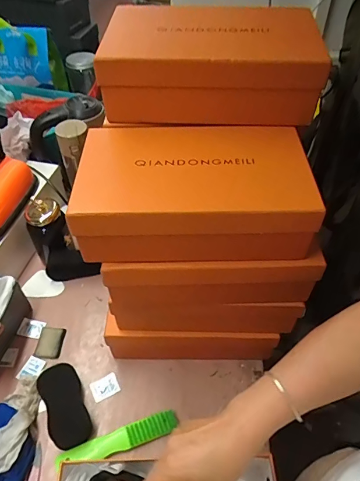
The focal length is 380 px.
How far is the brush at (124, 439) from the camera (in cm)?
58.8
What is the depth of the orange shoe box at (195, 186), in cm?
50.0
